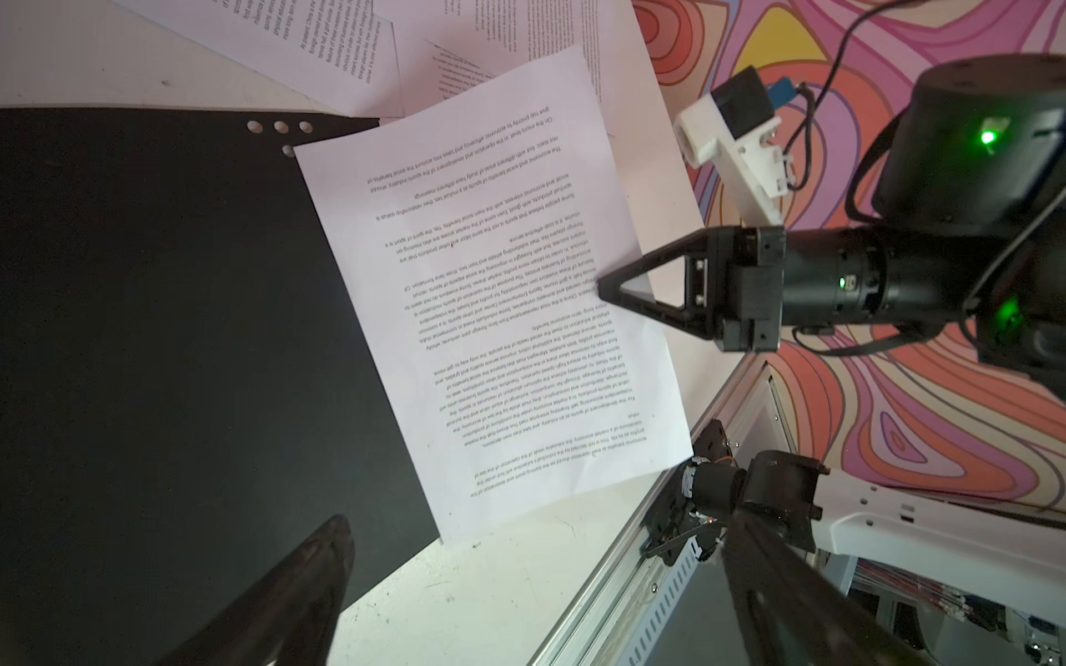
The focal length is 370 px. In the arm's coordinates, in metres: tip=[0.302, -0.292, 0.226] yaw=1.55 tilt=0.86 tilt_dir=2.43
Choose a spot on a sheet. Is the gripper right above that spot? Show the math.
Sheet: pixel (472, 200)
Going straight down, the gripper lands at: (351, 447)
Offset right in the picture: about 0.058 m
Offset up in the picture: about 0.165 m
Picture right, in the arm's axes = (cos(yaw), sin(yaw)) = (cos(1.55), sin(1.55)) = (0.021, 1.000)
Picture up, in the arm's axes = (-sin(yaw), cos(yaw)) = (-1.000, 0.021)
Move = offset right * picture right + offset up * picture up = 0.058 * (0.021, 1.000) + 0.165 * (-1.000, 0.021) = (-0.164, 0.061) m
New position = tip + move = (0.302, -0.292) + (-0.164, 0.061) = (0.138, -0.231) m
Distance to move = sqrt((-0.164)^2 + 0.061^2) = 0.175 m
Lined up (within 0.02 m)? 0.175 >= 0.02, so no
